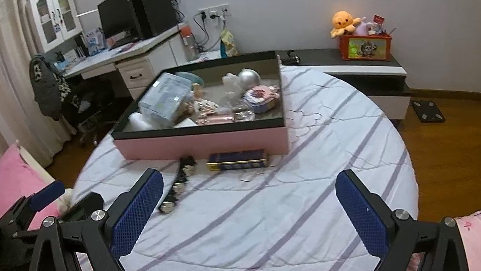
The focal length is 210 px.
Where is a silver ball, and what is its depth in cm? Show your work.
Location: (249, 78)
Endpoints: (239, 82), (258, 73)
Size in the image = √((258 - 239)² + (82 - 73)²) = 21 px
Physical size ≈ 4.0 cm
Distance from the camera = focal length · physical size / size in the image = 210 · 4.0 / 21 = 40.0 cm
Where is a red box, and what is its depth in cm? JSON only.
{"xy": [353, 47], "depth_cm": 106.6}
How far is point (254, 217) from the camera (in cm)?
19.8
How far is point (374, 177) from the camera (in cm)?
19.8
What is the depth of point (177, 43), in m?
1.354
